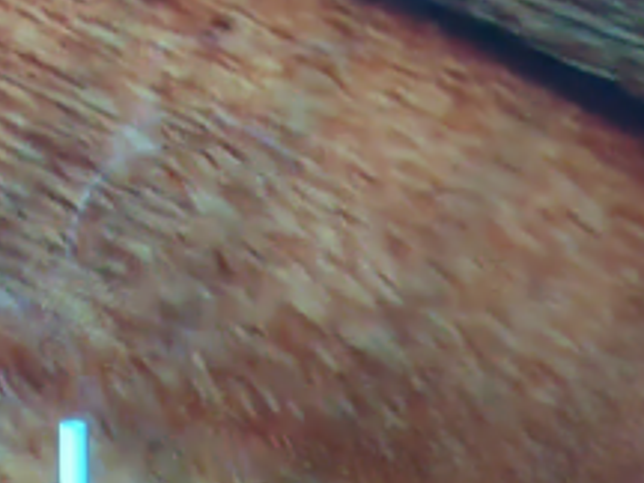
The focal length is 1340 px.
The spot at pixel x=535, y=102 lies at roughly 0.27m from the camera.
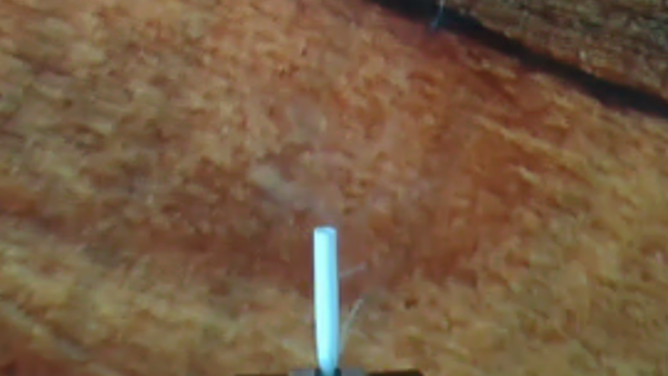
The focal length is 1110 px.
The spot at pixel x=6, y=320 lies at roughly 0.34m from the camera.
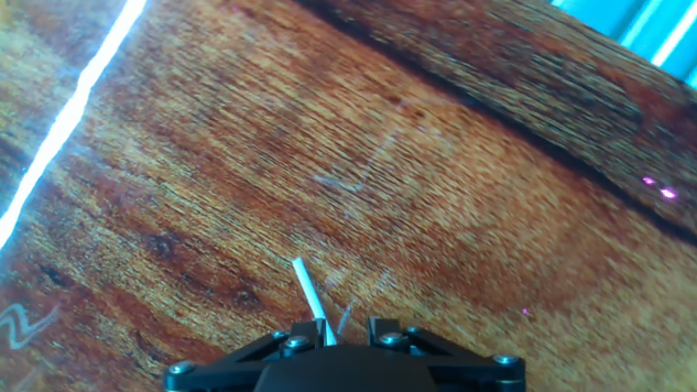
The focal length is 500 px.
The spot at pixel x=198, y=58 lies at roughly 0.27m from the camera.
